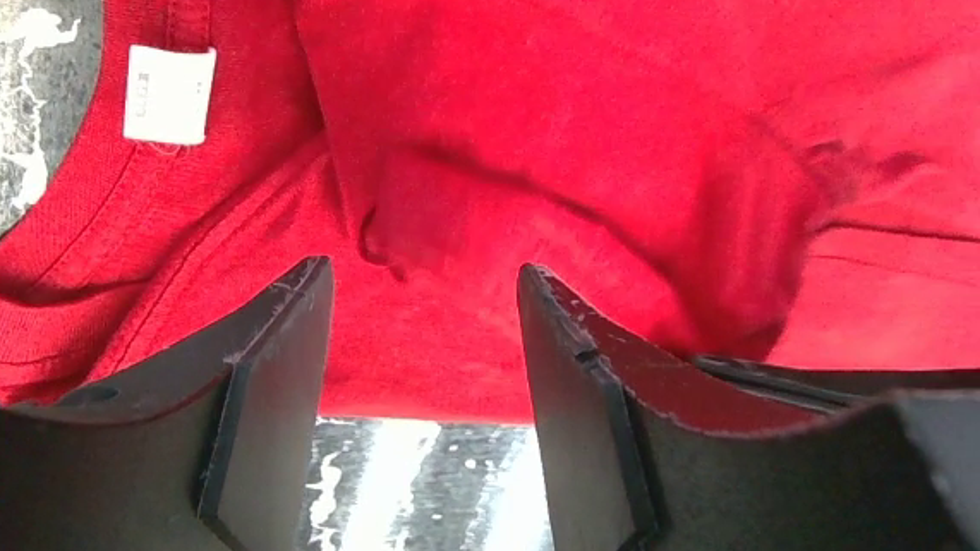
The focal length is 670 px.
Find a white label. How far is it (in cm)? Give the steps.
Position in the image: (169, 84)
Opposite edges: (165, 143), (172, 53)
Size in pixels = sqrt((172 - 165)^2 + (143 - 53)^2) = 90 px
Real size: about 2.4 cm
Depth = focal length * real size / size in pixels = 670 * 2.4 / 90 = 17.9 cm
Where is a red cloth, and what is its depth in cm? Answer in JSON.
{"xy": [596, 28], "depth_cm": 21.7}
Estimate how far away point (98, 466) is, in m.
0.05
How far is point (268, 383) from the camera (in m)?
0.09
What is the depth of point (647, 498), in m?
0.06
